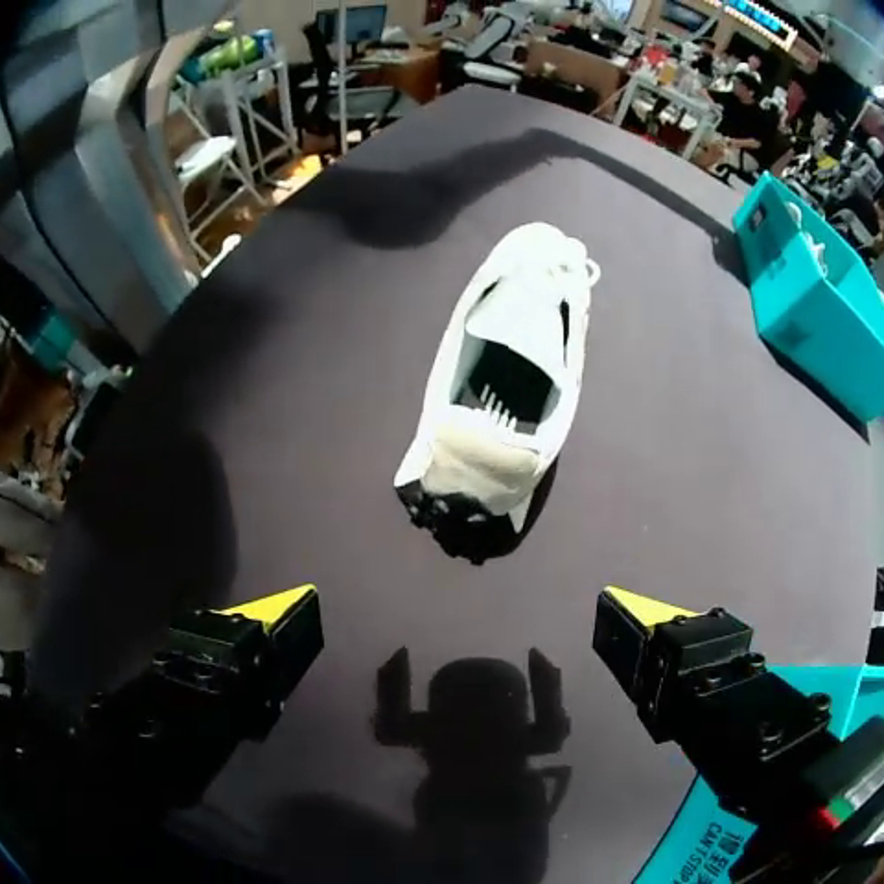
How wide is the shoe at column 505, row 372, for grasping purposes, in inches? approximately 3.4 in
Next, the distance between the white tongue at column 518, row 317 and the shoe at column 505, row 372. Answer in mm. approximately 54 mm
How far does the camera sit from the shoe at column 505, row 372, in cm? approximately 26.9 cm
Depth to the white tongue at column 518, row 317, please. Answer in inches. approximately 8.7 in
